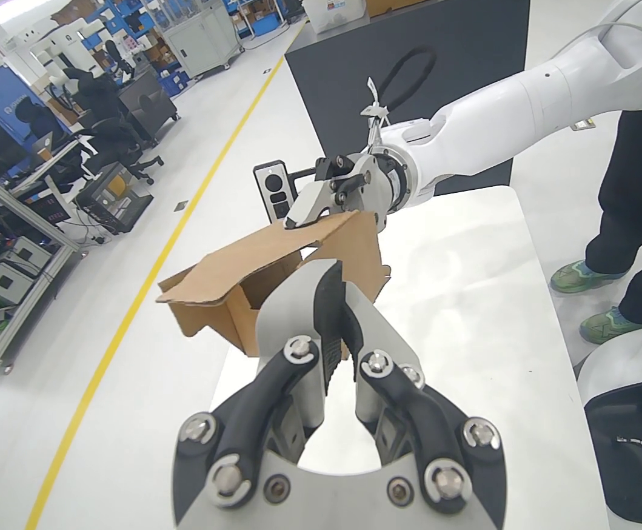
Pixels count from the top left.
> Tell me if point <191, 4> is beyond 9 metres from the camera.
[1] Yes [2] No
[2] No
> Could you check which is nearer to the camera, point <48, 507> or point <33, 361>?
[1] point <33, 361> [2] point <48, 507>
[2] point <48, 507>
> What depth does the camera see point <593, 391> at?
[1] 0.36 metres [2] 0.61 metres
[2] 0.61 metres
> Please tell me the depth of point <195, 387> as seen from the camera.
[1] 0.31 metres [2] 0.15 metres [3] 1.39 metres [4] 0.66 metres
[3] 1.39 metres
